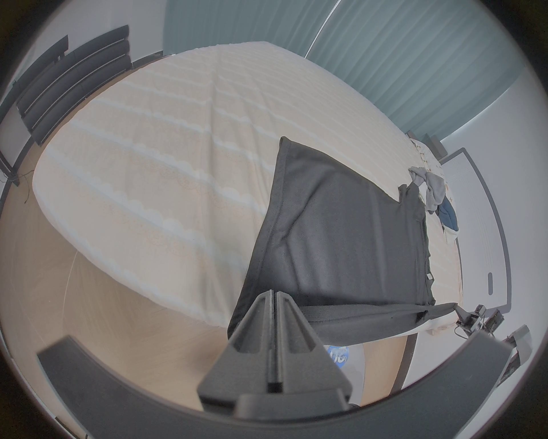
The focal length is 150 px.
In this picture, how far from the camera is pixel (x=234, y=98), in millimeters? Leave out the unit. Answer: 261
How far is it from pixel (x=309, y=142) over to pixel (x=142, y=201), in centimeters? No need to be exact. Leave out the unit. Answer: 31
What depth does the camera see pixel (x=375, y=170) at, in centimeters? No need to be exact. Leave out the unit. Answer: 36
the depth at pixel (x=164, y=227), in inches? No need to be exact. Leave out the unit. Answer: 6
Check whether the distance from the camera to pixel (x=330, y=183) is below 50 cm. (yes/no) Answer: Yes
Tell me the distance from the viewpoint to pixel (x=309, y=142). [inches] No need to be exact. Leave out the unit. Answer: 11
